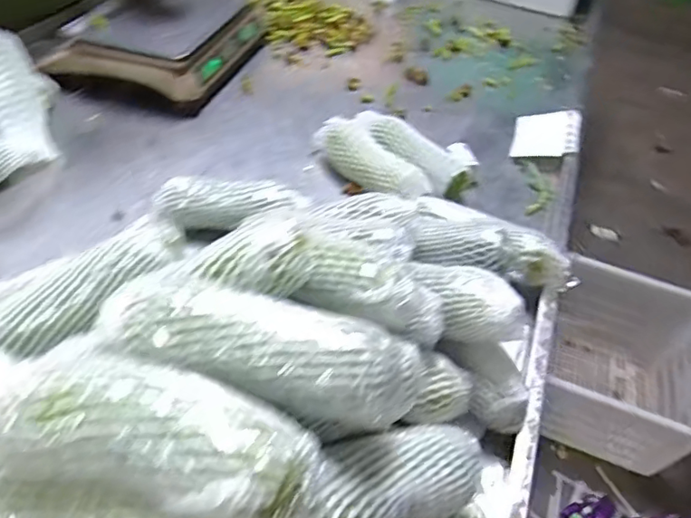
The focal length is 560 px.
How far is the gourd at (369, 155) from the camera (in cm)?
89.5
